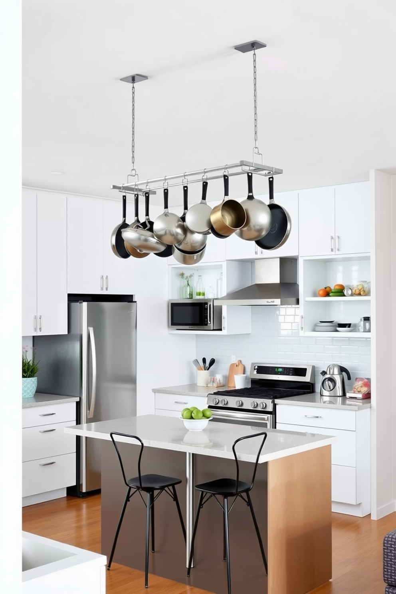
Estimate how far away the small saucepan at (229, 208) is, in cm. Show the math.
Opposite edges: (228, 176), (210, 230)
Physical span: about 25.5 cm
Span in pixels = sqrt((228 - 210)^2 + (230 - 176)^2) = 57 px
Focal length: about 670 px
Depth = focal length * physical span / span in pixels = 670 * 25.5 / 57 = 299.7 cm
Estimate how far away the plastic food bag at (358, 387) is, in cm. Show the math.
Opposite edges: (346, 393), (370, 393)
Physical span: about 20.1 cm
Span in pixels = 370 - 346 = 24 px
Depth = focal length * physical span / span in pixels = 670 * 20.1 / 24 = 561.1 cm
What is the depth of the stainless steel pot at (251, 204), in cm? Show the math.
Opposite edges: (251, 173), (240, 238)
Physical span: about 29.4 cm
Span in pixels = sqrt((251 - 240)^2 + (238 - 173)^2) = 66 px
Depth = focal length * physical span / span in pixels = 670 * 29.4 / 66 = 298.5 cm
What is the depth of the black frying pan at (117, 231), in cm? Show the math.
Opposite edges: (122, 195), (125, 258)
Physical span: about 35.4 cm
Span in pixels = sqrt((125 - 122)^2 + (258 - 195)^2) = 63 px
Depth = focal length * physical span / span in pixels = 670 * 35.4 / 63 = 376.5 cm
